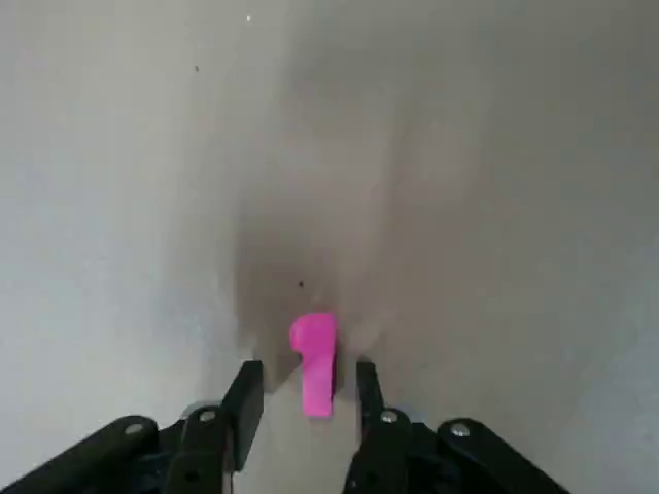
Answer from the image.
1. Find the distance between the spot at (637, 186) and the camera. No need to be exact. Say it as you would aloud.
Thirteen centimetres.
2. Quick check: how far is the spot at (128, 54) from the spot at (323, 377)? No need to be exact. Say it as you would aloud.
Thirteen centimetres.
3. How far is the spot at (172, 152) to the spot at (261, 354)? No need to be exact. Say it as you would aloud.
Eight centimetres.
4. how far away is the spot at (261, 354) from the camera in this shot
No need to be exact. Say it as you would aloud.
Sixteen centimetres.
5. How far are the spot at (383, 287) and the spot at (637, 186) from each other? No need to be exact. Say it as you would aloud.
Nine centimetres.
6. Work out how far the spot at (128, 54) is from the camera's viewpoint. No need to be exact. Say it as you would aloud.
Fourteen centimetres.
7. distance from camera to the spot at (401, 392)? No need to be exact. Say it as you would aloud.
Fifteen centimetres.
